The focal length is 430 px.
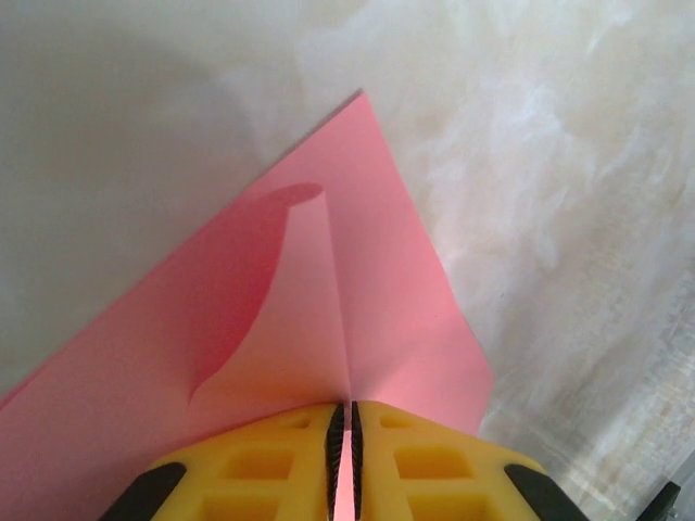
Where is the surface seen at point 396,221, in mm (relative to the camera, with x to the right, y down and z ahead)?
(11, -8, 83)

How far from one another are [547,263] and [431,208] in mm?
57

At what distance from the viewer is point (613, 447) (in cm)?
25.2

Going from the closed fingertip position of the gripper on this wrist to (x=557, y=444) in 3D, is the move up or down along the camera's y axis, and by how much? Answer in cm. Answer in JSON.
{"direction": "down", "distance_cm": 4.7}

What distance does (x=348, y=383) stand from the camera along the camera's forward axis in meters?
0.09

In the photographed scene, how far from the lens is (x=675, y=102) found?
0.14 meters

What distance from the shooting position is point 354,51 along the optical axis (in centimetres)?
6.6

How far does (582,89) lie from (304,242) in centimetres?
8.2

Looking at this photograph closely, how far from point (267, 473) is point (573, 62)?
0.356ft

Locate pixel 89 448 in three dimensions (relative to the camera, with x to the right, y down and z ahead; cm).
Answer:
(-3.8, 2.8, 6.3)

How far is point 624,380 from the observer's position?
21.4 centimetres

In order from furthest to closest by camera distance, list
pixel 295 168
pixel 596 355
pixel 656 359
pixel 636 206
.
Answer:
pixel 656 359, pixel 596 355, pixel 636 206, pixel 295 168

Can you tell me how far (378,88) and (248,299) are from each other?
0.04m

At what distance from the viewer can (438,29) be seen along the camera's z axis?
0.239 feet

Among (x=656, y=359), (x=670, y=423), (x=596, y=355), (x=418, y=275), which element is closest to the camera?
(x=418, y=275)

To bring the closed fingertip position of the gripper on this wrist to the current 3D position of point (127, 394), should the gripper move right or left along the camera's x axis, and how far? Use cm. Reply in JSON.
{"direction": "left", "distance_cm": 3.3}

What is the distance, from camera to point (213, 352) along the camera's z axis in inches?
2.73

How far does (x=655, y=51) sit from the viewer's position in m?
0.12

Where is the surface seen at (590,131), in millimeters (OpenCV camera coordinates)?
(66, -35, 112)

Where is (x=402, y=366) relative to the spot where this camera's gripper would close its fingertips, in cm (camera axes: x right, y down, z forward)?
(1.4, -1.0, 0.8)

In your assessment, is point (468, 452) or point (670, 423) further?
point (670, 423)

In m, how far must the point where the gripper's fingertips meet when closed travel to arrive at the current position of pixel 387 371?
0.01

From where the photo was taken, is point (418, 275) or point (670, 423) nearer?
point (418, 275)

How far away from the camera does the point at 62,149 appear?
0.161 feet

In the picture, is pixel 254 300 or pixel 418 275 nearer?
pixel 254 300

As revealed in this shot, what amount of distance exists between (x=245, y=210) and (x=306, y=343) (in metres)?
0.03
